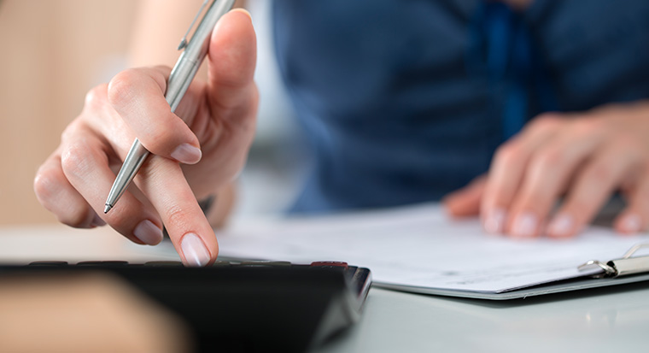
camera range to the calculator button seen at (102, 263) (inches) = 11.8
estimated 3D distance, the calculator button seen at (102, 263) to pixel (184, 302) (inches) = 2.8
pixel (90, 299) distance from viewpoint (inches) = 9.7
